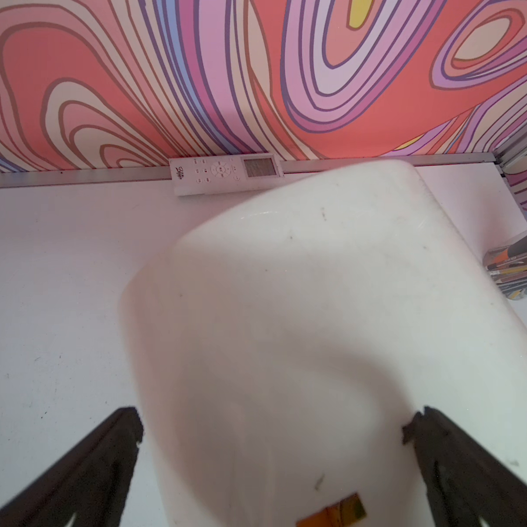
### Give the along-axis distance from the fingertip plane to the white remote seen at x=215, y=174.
Around 33.9 cm

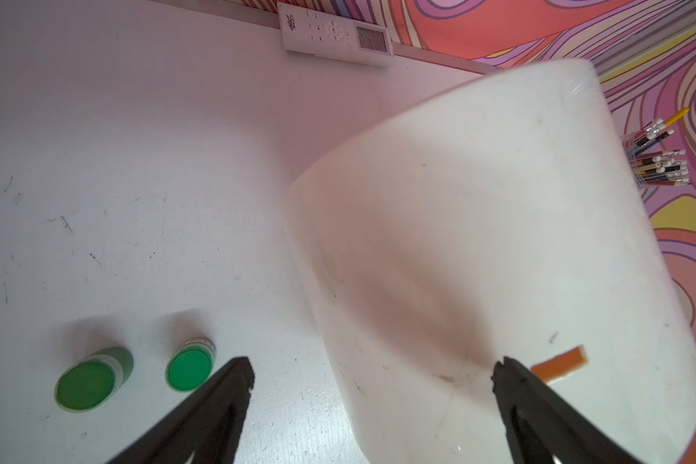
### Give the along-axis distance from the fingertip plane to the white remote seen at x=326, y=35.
Around 33.2 cm

